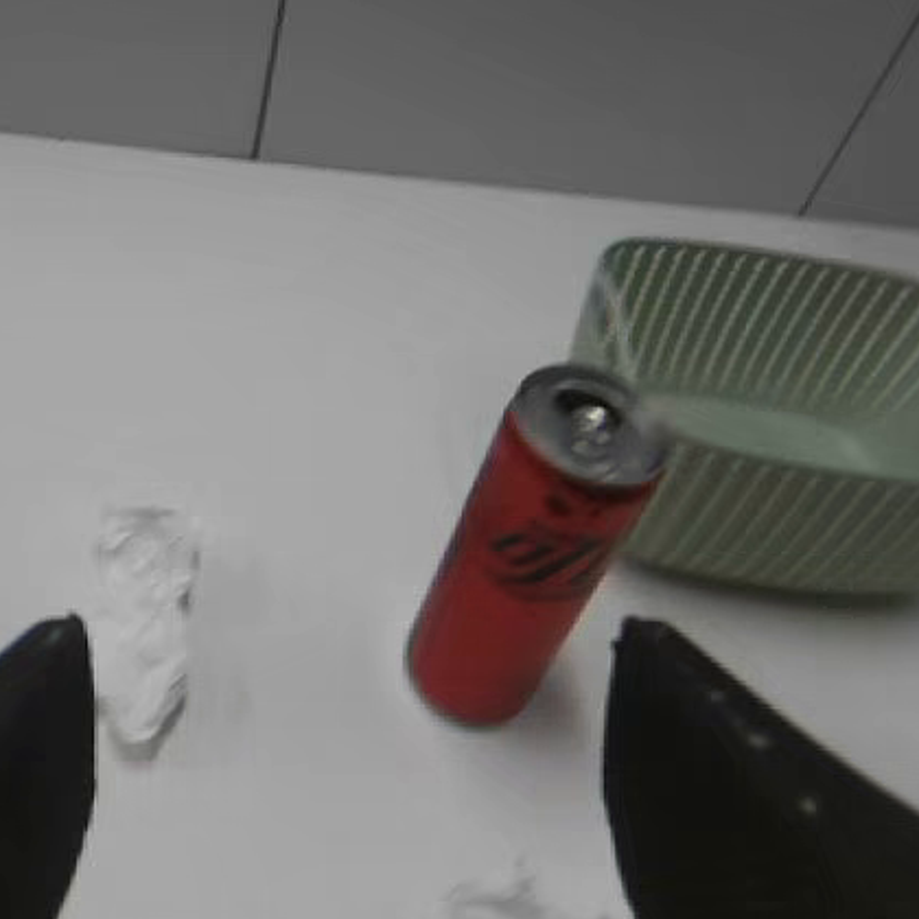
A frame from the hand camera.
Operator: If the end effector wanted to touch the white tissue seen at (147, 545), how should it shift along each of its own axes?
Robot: Left by 0.076 m, down by 0.134 m and forward by 0.283 m
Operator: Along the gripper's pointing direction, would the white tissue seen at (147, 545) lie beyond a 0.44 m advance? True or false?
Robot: False
